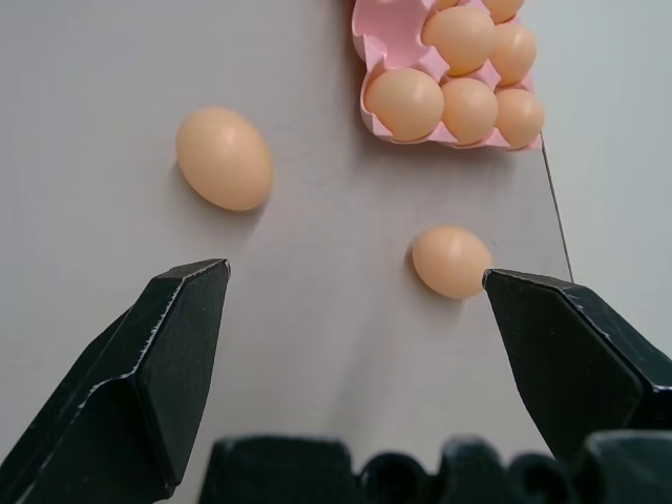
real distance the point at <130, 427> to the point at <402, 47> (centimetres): 25.0
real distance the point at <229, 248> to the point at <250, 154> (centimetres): 4.4
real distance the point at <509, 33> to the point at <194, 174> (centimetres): 22.7
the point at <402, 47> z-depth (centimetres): 24.8
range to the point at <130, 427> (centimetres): 6.0
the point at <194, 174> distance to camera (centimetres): 17.6
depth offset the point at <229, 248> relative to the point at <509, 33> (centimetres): -8.0
